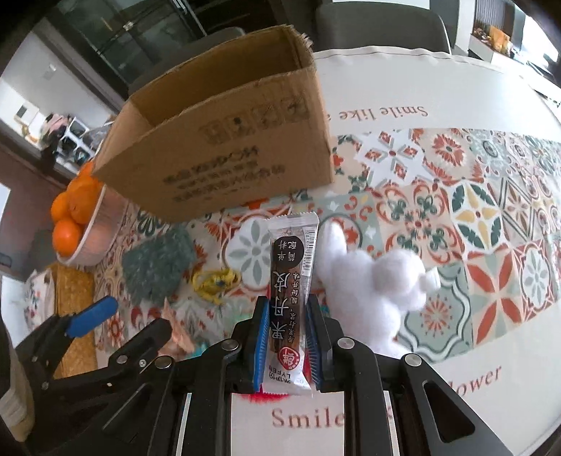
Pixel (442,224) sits 20 cm from the camera.
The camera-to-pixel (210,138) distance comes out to 16 cm.
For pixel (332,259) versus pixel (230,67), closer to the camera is pixel (332,259).
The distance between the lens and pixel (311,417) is 17 cm.
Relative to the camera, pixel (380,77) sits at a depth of 31 cm.
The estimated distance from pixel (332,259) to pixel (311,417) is 17 cm.
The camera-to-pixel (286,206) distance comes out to 26 cm.
